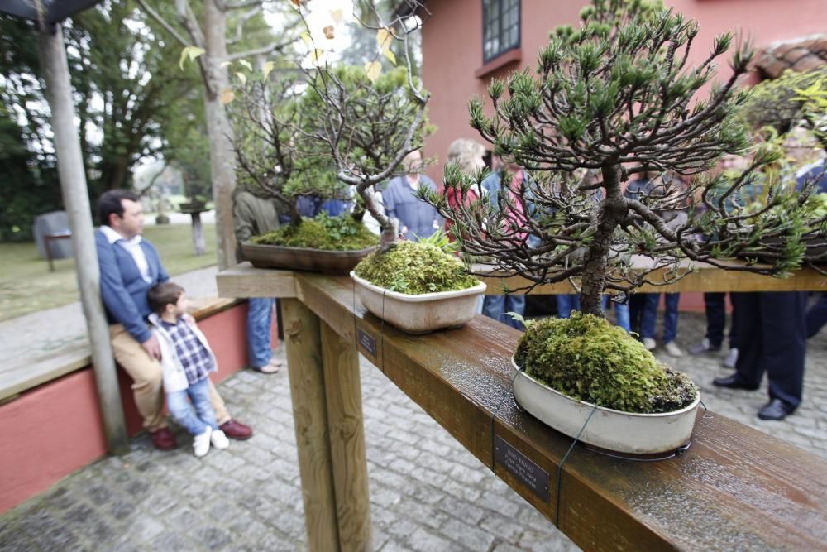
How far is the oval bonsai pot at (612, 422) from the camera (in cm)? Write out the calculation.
Edges: (513, 394), (694, 428)
Physical size: about 33.8 cm
Size in pixels = sqrt((694 - 513)^2 + (428 - 394)^2) = 184 px
Focal length: about 430 px
Distance = focal length * physical size / size in pixels = 430 * 33.8 / 184 = 79.0 cm
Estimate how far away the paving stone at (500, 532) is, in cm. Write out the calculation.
Edges: (485, 550), (525, 550)
Physical size: about 25.1 cm
Size in pixels = 525 - 485 = 40 px
Distance = focal length * physical size / size in pixels = 430 * 25.1 / 40 = 269.8 cm
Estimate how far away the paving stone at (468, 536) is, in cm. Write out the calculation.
Edges: (444, 536), (494, 536)
Physical size: about 31.1 cm
Size in pixels = 494 - 444 = 50 px
Distance = focal length * physical size / size in pixels = 430 * 31.1 / 50 = 267.5 cm
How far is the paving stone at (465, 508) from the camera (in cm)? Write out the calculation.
Edges: (439, 504), (484, 514)
Physical size: about 31.3 cm
Size in pixels = sqrt((484 - 439)^2 + (514 - 504)^2) = 46 px
Distance = focal length * physical size / size in pixels = 430 * 31.3 / 46 = 292.6 cm
